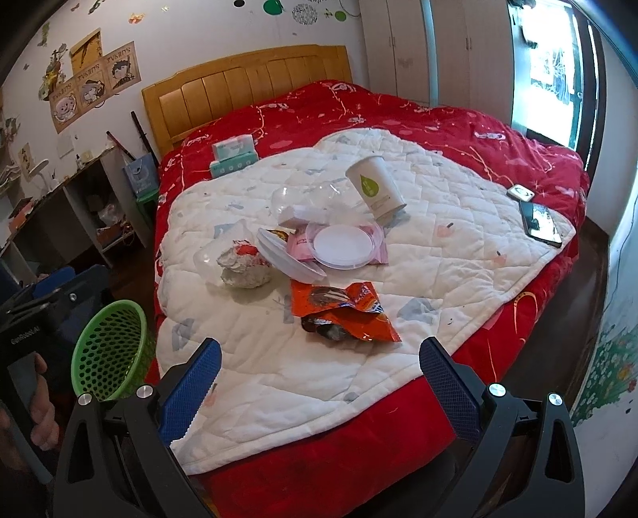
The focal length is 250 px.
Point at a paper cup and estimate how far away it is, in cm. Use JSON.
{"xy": [369, 175], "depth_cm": 32.1}
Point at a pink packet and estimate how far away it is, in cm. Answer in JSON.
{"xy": [298, 247], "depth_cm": 31.4}
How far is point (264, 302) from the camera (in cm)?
27.5
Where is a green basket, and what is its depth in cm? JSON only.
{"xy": [114, 353], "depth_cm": 46.6}
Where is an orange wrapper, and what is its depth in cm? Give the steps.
Pixel: (329, 312)
Edge pixels: (291, 310), (383, 312)
Size in pixels = √((383 − 291)² + (312 − 310)²) = 92 px
True size ≈ 8.3 cm
Depth = focal length × true size ÷ size in pixels = 250 × 8.3 ÷ 92 = 22.6 cm
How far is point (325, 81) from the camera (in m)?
1.539
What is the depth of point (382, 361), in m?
0.206
